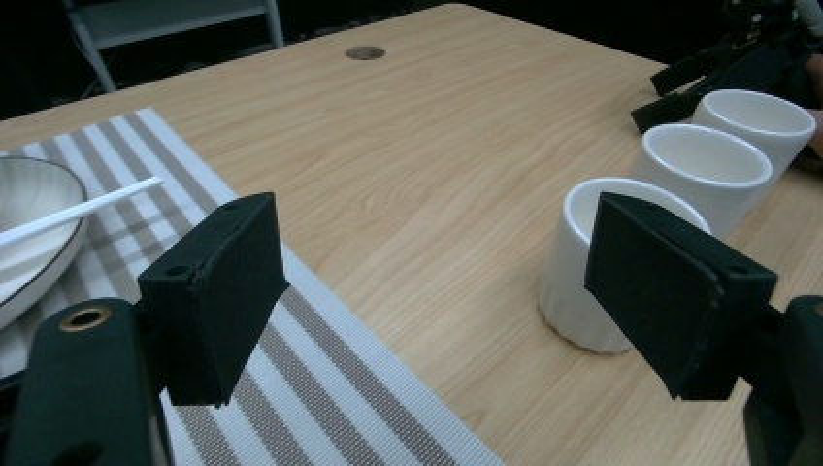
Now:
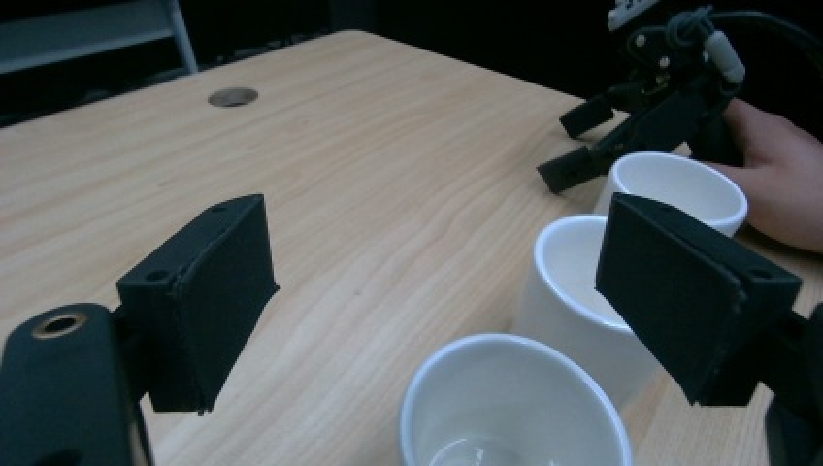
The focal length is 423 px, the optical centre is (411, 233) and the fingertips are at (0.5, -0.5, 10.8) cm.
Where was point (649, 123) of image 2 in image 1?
[737, 70]
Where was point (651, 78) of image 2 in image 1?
[741, 37]
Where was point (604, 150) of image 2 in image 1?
[694, 94]
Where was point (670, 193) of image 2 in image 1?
[751, 119]
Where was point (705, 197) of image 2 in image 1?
[781, 120]
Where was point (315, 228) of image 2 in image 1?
[448, 147]
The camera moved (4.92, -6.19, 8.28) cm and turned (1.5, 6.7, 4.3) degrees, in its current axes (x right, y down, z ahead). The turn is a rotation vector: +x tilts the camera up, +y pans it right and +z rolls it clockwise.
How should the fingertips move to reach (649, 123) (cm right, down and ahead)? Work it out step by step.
In image 1: (737, 70)
Lens distortion: small
Without the rotation = (737, 70) rotated by (-1.5, -6.7, -4.3) degrees = (651, 74)
Parallax in y = 74 − 123 = -49 px
Pixels from centre = 74 − 233 = -159 px
Depth = (focal length × move down − pixels from centre × move ahead) / parallax = (423 × (-6.19) − (-159) × 8.28) / (-49) = (-2618.37 − (-1316.52)) / (-49) = -1301.85 / (-49) = 26.6 cm
Right of the camera = (x − centre x) × depth / focal length = (649 − 411) × 26.6 / 423 = 15.0 cm
Down from the camera = (y − centre y) × depth / focal length = (123 − 233) × 26.6 / 423 = -6.9 cm
From the fingertips = (right, down, depth) − fingertips = (15.0, -6.9, 26.6) − (0.5, -0.5, 10.8) = (14.5, -6.4, 15.8) cm
Would closing now pinch that exact spot? no
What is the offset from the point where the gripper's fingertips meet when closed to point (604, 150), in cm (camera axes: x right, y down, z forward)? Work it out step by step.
In image 1: (694, 94)
Lens distortion: small
Without the rotation = (694, 94) rotated by (-1.5, -6.7, -4.3) degrees = (616, 97)
Parallax in y = 97 − 150 = -53 px
Pixels from centre = 97 − 233 = -136 px
Depth = (focal length × move down − pixels from centre × move ahead) / parallax = (423 × (-6.19) − (-136) × 8.28) / (-53) = (-2618.37 − (-1126.08)) / (-53) = -1492.29 / (-53) = 28.2 cm
Right of the camera = (x − centre x) × depth / focal length = (604 − 411) × 28.2 / 423 = 12.9 cm
Down from the camera = (y − centre y) × depth / focal length = (150 − 233) × 28.2 / 423 = -5.5 cm
From the fingertips = (right, down, depth) − fingertips = (12.9, -5.5, 28.2) − (0.5, -0.5, 10.8) = (12.4, -5.0, 17.4) cm
Would closing now pinch that exact spot? no
